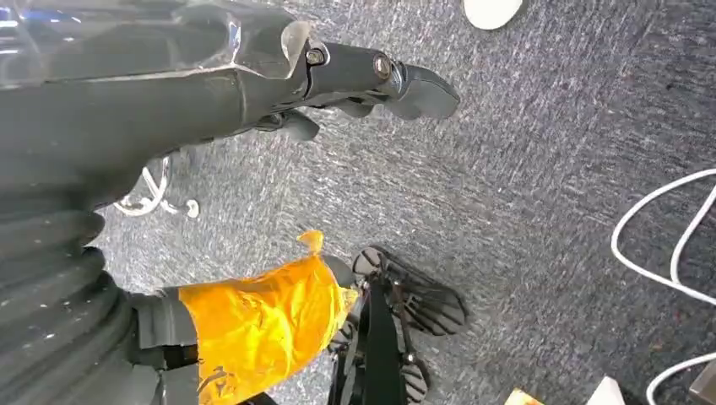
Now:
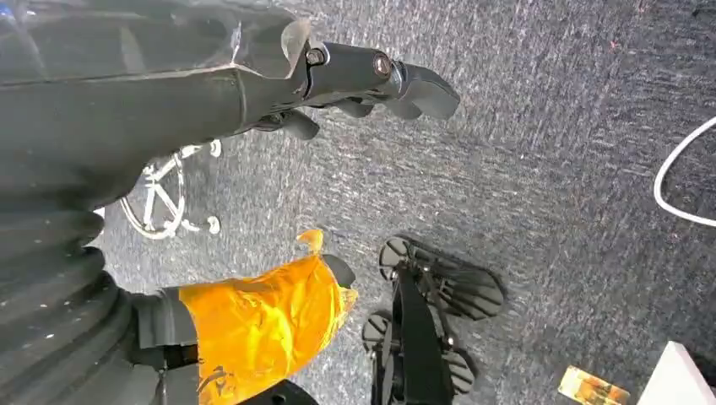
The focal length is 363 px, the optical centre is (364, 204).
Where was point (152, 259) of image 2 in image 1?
[124, 233]
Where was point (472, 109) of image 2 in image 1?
[460, 138]
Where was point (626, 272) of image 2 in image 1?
[577, 309]
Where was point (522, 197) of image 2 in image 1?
[494, 227]
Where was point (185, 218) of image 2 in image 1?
[164, 199]
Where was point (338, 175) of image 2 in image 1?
[323, 180]
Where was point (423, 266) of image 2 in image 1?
[394, 279]
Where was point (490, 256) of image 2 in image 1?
[458, 277]
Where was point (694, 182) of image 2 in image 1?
[646, 238]
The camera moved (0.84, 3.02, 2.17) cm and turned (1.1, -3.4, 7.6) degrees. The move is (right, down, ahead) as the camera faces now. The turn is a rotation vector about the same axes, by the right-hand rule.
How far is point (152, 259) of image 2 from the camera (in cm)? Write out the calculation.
Match in image 1: (124, 233)
Lens distortion: small
Without the rotation = (124, 233) rotated by (-1.1, 3.4, -7.6) degrees = (159, 268)
Shift in y = 268 - 259 = 9 px, too small to triangulate
Estimated depth ≈ 113.2 cm
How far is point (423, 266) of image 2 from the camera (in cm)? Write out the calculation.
Match in image 1: (394, 279)
Lens distortion: small
Without the rotation = (394, 279) rotated by (-1.1, 3.4, -7.6) degrees = (426, 281)
Shift in y = 281 - 266 = 15 px
Pixels from centre = 281 - 204 = 77 px
Depth = (focal length × move down - pixels from centre × move ahead) / shift = (363 × 3.02 - 77 × 2.17) / 15 = (1096.26 - 167.09) / 15 = 929.17 / 15 = 61.9 cm
